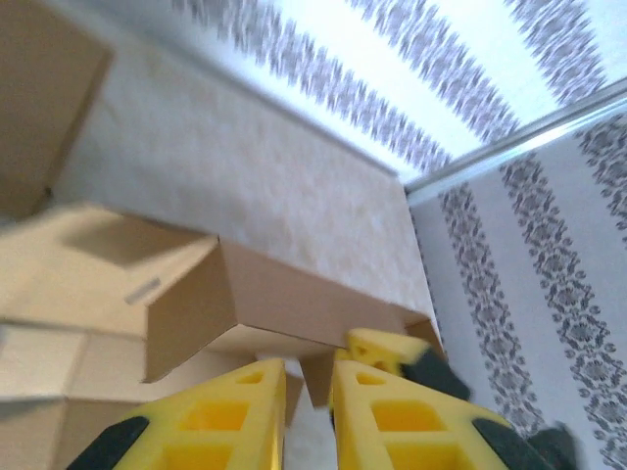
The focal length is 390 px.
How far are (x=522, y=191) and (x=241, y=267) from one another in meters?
0.713

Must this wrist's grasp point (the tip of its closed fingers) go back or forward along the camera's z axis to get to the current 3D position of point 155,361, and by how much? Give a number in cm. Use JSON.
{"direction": "forward", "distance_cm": 8.5}

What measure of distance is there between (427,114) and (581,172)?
0.291 meters

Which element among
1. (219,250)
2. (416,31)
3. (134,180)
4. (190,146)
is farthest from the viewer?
(416,31)

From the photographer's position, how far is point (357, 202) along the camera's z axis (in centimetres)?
64.6

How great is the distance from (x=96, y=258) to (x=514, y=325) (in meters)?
0.710

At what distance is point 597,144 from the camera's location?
65.7 cm

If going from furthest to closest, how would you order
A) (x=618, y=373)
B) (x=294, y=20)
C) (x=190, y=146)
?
(x=618, y=373) → (x=294, y=20) → (x=190, y=146)

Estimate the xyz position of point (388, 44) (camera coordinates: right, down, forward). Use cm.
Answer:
(10.9, -26.0, 51.3)

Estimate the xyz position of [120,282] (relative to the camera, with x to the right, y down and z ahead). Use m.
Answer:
(-0.098, 0.023, 0.203)

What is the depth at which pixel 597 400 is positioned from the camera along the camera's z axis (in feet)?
1.925

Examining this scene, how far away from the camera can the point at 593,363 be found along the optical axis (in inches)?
23.61

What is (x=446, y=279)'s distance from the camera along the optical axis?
31.25 inches

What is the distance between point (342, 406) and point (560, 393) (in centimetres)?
71.4

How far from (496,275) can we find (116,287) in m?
0.699

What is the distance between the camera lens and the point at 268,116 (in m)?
0.547

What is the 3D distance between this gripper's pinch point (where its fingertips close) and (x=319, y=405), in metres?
0.154

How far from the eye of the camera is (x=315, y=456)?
0.396 m

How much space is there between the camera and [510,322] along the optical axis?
69.4 cm

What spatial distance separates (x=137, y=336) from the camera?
11.76 inches

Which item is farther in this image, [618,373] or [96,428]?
[618,373]

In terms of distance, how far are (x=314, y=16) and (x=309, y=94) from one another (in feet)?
0.419

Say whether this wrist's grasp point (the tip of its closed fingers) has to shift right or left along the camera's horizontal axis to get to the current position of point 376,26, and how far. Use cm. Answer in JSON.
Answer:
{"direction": "right", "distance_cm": 8.8}

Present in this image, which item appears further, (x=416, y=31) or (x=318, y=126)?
(x=318, y=126)

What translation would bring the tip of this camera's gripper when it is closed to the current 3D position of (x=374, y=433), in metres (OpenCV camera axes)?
(0.010, -0.004, -0.034)

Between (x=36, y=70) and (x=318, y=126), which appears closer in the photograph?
(x=36, y=70)

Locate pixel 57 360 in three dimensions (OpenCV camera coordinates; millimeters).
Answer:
(-170, 84, 260)
